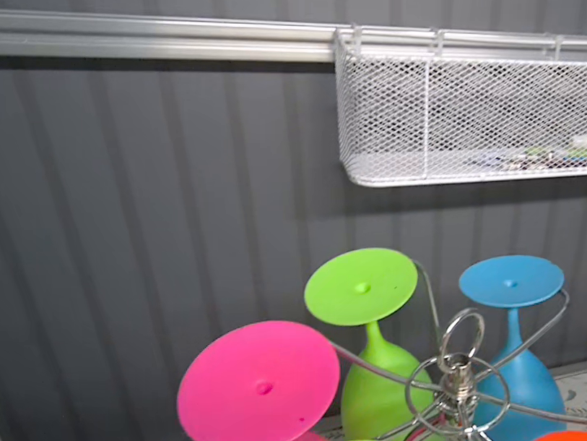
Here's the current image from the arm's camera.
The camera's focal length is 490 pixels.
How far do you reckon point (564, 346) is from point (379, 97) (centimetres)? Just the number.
54.0

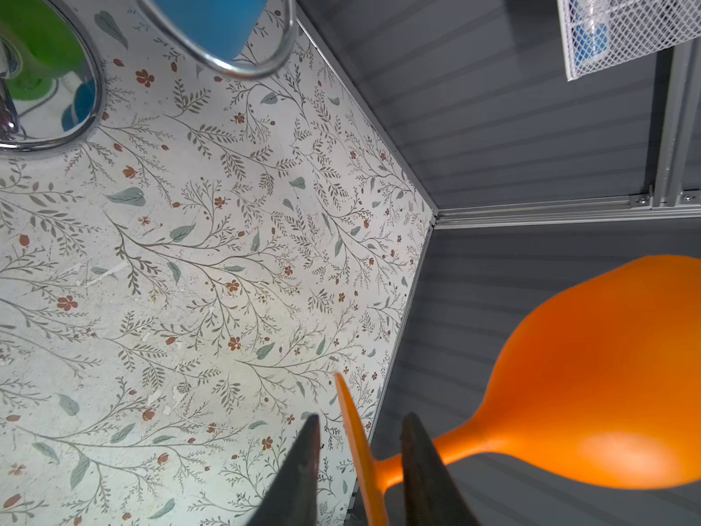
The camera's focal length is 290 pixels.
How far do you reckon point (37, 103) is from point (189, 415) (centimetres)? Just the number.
34.1

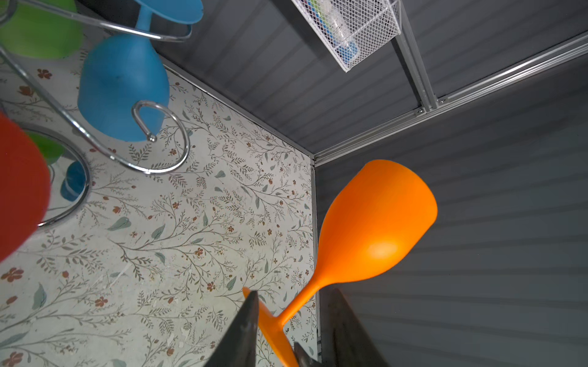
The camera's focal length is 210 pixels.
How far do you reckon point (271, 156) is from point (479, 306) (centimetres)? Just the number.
65.5

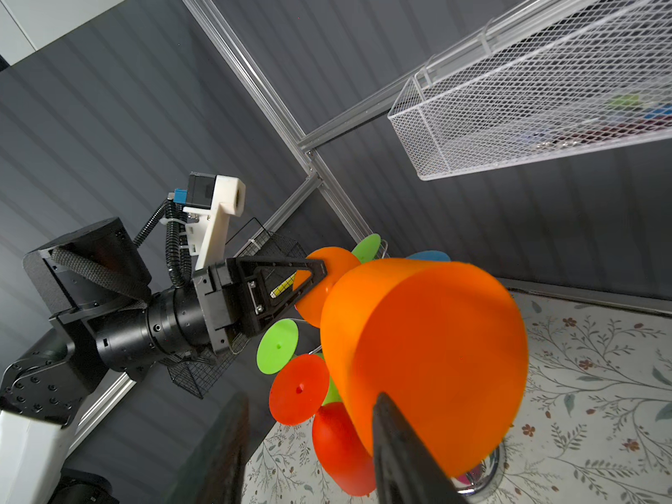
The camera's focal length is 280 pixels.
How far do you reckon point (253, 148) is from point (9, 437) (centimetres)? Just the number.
66.8

